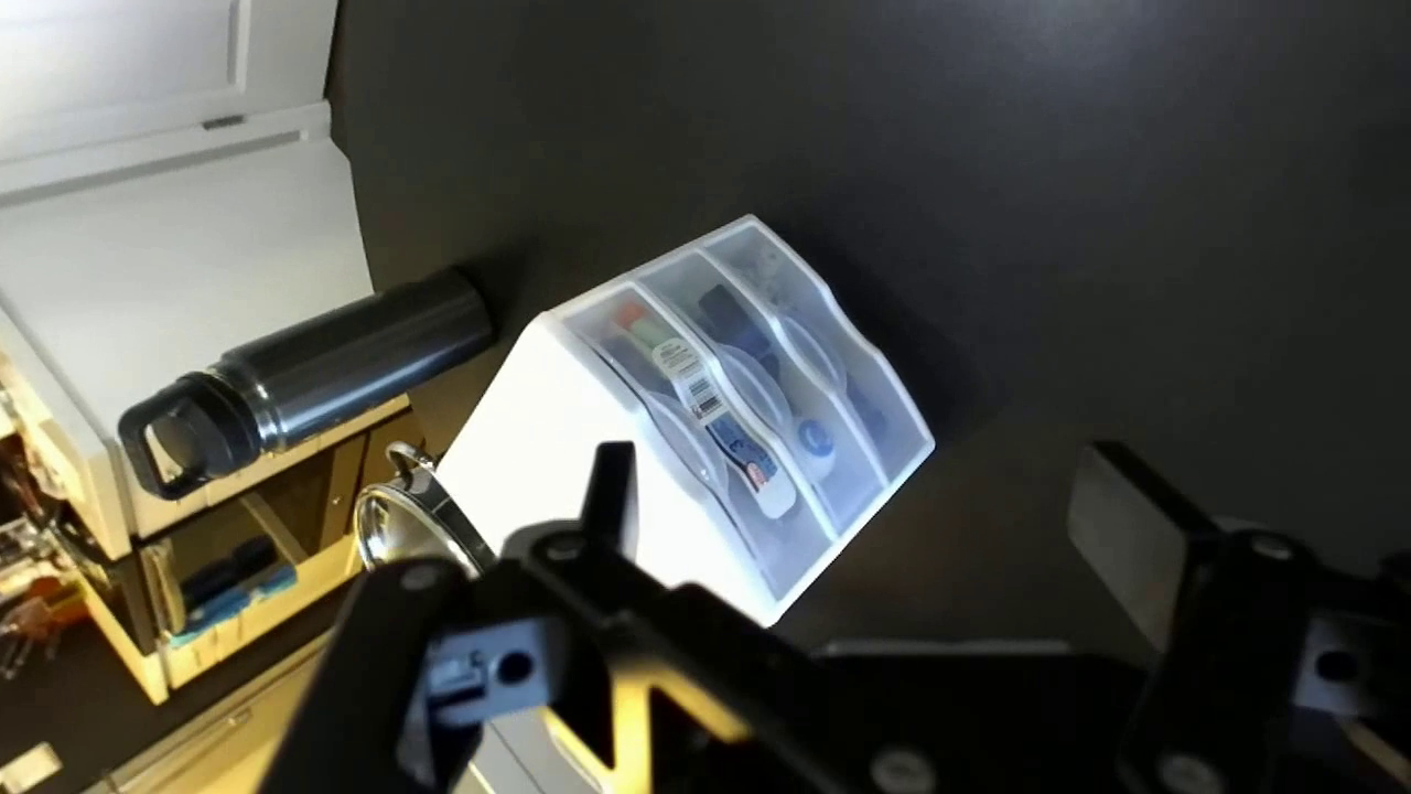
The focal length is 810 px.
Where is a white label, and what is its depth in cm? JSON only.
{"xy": [678, 362], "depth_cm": 39.5}
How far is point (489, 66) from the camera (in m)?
0.570
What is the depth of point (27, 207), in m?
1.752
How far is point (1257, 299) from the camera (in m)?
0.326
